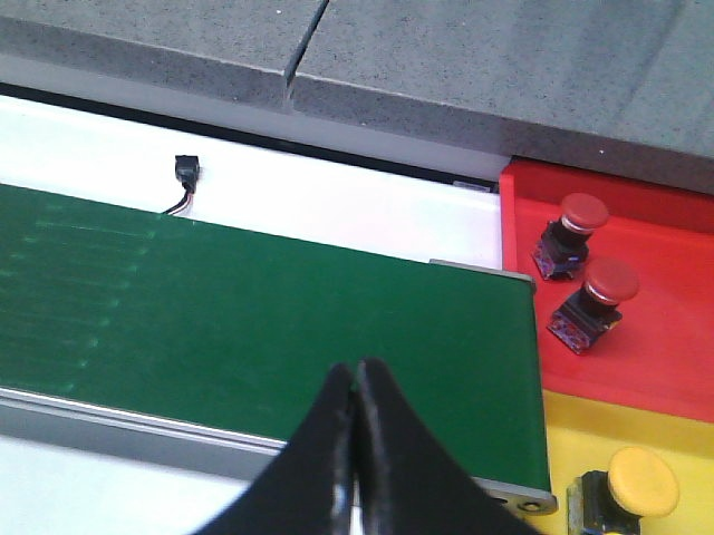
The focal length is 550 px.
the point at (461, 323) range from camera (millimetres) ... 364
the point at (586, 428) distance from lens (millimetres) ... 391
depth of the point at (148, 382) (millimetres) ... 314
